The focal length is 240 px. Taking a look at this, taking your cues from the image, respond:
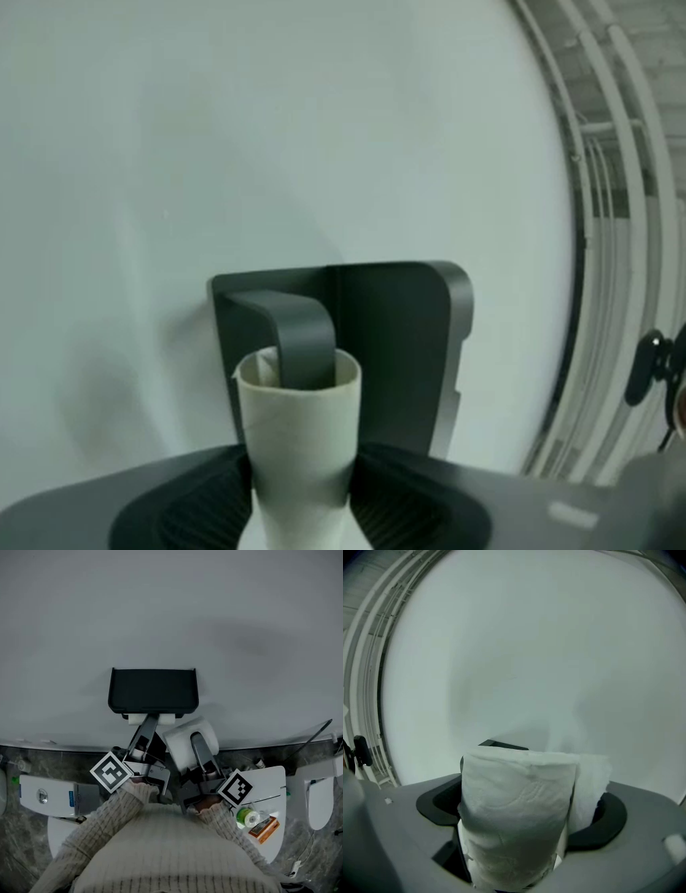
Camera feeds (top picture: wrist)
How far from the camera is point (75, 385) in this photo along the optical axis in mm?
73

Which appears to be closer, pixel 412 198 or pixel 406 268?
pixel 406 268

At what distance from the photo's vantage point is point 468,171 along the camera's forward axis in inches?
9.80

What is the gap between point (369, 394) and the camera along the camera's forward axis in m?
0.134

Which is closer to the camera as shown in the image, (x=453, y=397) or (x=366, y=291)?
(x=453, y=397)

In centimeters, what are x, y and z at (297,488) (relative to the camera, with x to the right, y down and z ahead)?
(-1.3, 7.1, 5.9)

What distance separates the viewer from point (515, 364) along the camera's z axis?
11.64 inches

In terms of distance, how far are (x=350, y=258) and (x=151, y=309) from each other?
0.423 feet

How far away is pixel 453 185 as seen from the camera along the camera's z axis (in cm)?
23.3

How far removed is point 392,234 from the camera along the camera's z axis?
0.189m

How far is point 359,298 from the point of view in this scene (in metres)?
0.139

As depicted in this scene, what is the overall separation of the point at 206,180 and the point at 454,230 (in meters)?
0.209

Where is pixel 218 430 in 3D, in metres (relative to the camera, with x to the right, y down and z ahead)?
(-0.076, 0.095, 0.116)

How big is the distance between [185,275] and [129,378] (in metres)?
0.069

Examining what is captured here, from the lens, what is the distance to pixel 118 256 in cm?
9.6

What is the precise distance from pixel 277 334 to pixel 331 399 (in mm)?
25

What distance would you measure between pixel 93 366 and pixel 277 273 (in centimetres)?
12.3

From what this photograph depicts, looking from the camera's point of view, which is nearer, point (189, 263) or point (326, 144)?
point (189, 263)

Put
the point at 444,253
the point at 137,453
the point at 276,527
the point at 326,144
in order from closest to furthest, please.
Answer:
the point at 276,527 → the point at 137,453 → the point at 326,144 → the point at 444,253

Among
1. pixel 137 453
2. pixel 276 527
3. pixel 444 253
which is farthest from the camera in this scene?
pixel 444 253

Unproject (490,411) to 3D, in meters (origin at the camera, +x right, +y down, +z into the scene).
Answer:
(0.207, 0.170, 0.273)

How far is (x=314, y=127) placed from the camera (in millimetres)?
162

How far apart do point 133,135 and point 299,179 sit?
0.346 ft
